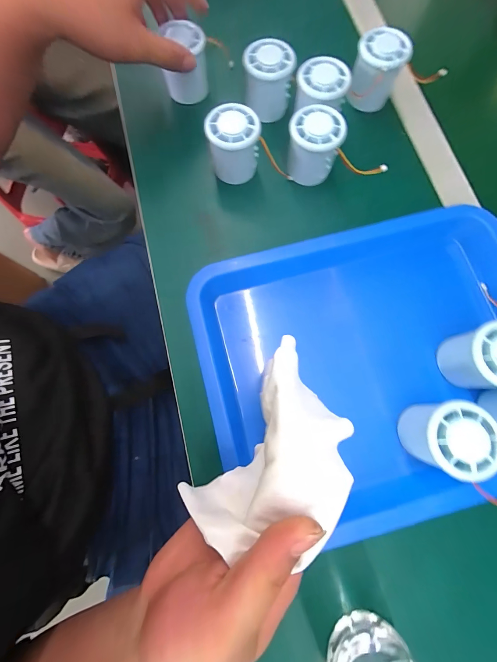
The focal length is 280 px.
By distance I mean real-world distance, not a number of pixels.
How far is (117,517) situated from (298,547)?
306 millimetres

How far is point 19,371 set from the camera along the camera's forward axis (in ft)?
0.909

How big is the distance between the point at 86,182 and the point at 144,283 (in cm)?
48.9

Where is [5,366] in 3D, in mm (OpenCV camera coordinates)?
(-239, 35, 272)

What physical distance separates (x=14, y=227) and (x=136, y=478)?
1.407 metres

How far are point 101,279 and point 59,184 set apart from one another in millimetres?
450

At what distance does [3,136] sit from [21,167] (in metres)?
0.466

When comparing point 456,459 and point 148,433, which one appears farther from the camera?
point 148,433

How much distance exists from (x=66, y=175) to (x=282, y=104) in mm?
602

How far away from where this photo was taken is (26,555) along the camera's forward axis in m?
0.226

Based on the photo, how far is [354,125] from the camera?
1.123ft

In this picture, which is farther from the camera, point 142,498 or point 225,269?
point 142,498

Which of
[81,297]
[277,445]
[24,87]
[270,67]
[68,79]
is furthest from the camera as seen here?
[68,79]

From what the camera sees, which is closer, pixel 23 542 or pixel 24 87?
pixel 23 542

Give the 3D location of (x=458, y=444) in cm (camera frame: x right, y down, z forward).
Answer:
(16.1, 8.7, 21.2)

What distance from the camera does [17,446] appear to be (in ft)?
0.827

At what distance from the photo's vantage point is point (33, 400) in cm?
27.2

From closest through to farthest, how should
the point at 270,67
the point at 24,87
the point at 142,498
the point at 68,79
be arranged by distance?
1. the point at 24,87
2. the point at 270,67
3. the point at 142,498
4. the point at 68,79

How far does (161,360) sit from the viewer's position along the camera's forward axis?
439 mm

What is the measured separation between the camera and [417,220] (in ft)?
0.948

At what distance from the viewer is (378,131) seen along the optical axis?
0.356 metres

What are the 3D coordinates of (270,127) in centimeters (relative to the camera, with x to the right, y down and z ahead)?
(2.9, -27.1, 36.8)

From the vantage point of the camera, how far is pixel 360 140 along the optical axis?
0.344 metres
